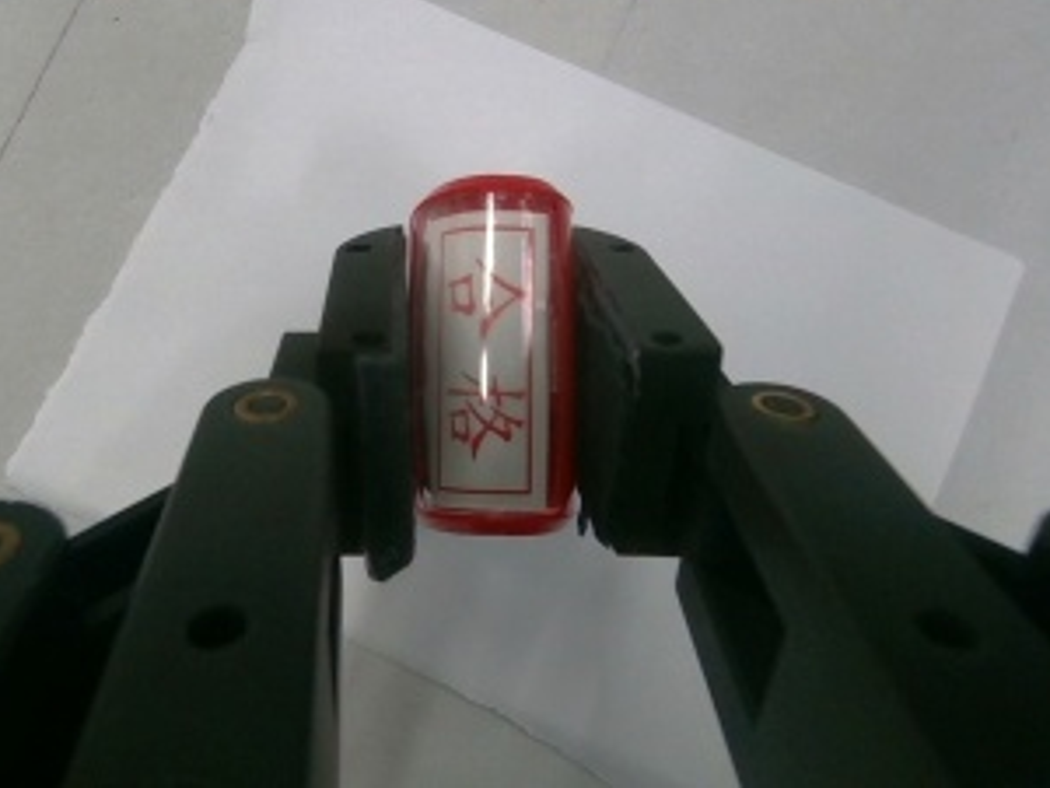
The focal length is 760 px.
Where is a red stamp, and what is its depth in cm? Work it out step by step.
Location: (491, 358)
Endpoints: (487, 176), (498, 533)
Apparent size = sqrt((498 - 487)**2 + (533 - 176)**2) = 357 px
Real size ~ 4.8 cm
Distance = focal length * real size / apparent size = 760 * 4.8 / 357 = 10.2 cm
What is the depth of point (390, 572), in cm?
9.3
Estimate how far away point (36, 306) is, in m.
0.131
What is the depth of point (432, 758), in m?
0.126
